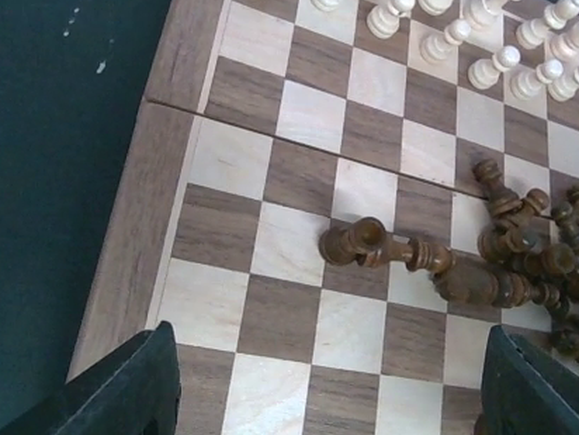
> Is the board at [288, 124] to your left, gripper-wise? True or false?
true
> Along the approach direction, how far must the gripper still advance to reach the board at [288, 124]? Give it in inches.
The board at [288, 124] is 6.0 in ahead.
